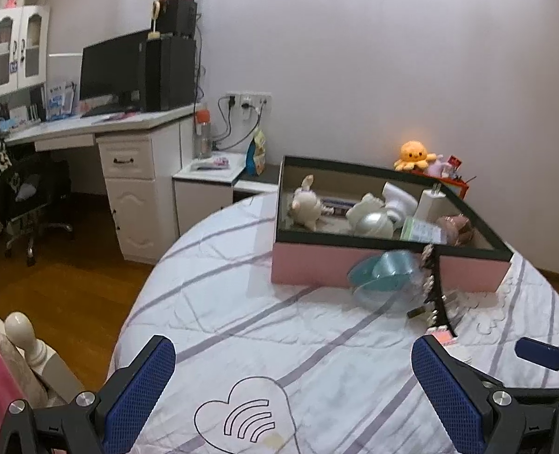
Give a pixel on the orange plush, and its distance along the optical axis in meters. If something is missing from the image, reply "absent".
(415, 152), 1.23 m

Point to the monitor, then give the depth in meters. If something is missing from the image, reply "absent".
(111, 70), 1.24 m

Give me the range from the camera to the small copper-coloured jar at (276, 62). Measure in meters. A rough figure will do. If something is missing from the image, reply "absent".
absent

